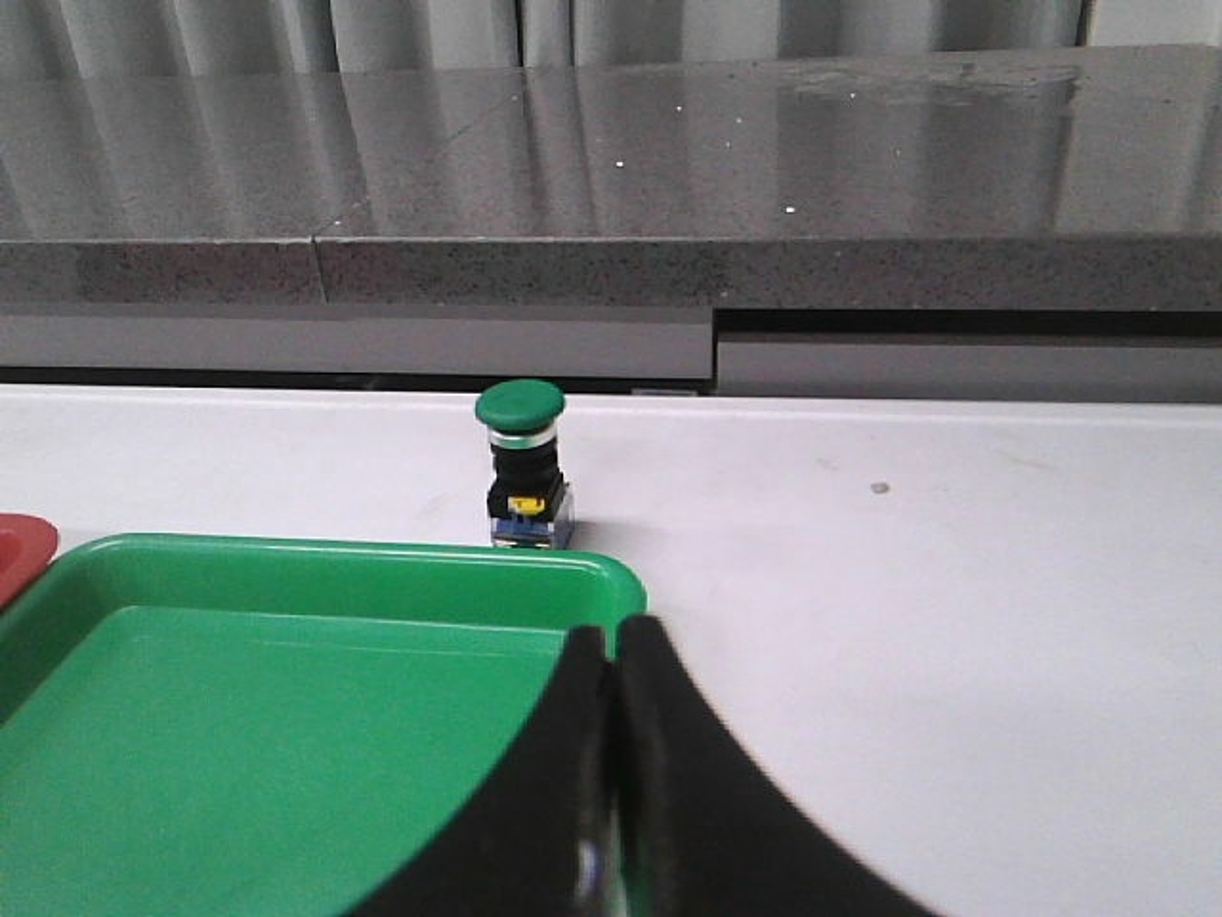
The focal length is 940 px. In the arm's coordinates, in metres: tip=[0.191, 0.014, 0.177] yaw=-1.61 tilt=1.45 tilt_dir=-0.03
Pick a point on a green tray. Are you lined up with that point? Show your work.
Green tray: pixel (287, 728)
Spot straight below the gripper: below the picture
Gap right in the picture ≈ -0.127 m
Gap up in the picture ≈ 0.164 m
Picture right, in the arm's axes = (cos(yaw), sin(yaw)) = (cos(-1.61), sin(-1.61)) = (-0.039, -0.999)
Picture up, in the arm's axes = (-sin(yaw), cos(yaw)) = (0.999, -0.039)
Move = gap right × picture right + gap up × picture up = -0.127 × (-0.039, -0.999) + 0.164 × (0.999, -0.039) = (0.169, 0.120) m
New position = tip + move = (0.191, 0.014) + (0.169, 0.120) = (0.360, 0.134) m
Length of the move = √(0.169² + 0.120²) = 0.207 m
Lined up (within 0.02 m)? 0.207 ≥ 0.02, so no
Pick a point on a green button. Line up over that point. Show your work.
Green button: pixel (520, 465)
Spot straight below the gripper: below the picture
Gap right in the picture ≈ -0.046 m
Gap up in the picture ≈ 0.254 m
Picture right, in the arm's axes = (cos(yaw), sin(yaw)) = (cos(-1.61), sin(-1.61)) = (-0.039, -0.999)
Picture up, in the arm's axes = (-sin(yaw), cos(yaw)) = (0.999, -0.039)
Move = gap right × picture right + gap up × picture up = -0.046 × (-0.039, -0.999) + 0.254 × (0.999, -0.039) = (0.256, 0.036) m
New position = tip + move = (0.191, 0.014) + (0.256, 0.036) = (0.447, 0.050) m
Length of the move = √(0.256² + 0.036²) = 0.259 m
Already lined up (within 0.02 m)? 0.259 ≥ 0.02, so no
